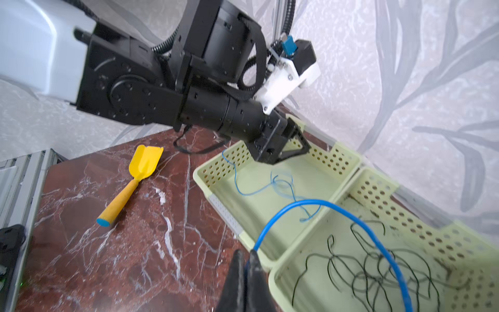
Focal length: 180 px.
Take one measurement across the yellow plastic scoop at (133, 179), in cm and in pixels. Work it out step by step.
Actual span ~ 19.6 cm
Edge pixels: (108, 226), (152, 146)
Span in pixels = sqrt((152 - 108)**2 + (226 - 146)**2) = 91 px
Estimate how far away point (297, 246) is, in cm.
25.1
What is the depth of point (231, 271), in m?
0.077
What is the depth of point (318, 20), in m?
0.465
